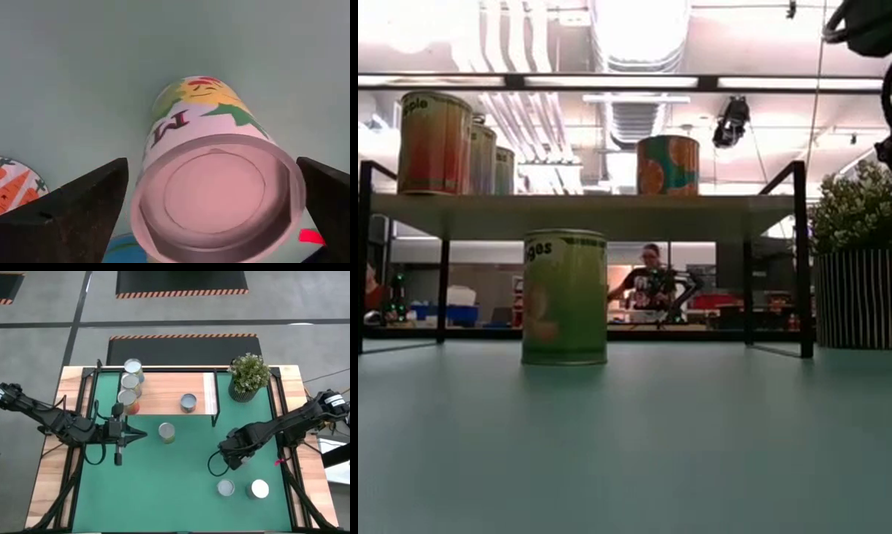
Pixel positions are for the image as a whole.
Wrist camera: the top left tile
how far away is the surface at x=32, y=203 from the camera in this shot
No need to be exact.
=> 0.07 meters.
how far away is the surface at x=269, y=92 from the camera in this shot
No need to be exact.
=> 0.16 meters.
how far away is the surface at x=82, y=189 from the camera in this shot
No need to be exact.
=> 0.08 meters.
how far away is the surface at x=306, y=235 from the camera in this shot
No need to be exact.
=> 0.21 meters.
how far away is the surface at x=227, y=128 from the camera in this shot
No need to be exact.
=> 0.08 meters.
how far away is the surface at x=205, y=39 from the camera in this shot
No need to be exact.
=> 0.15 meters.
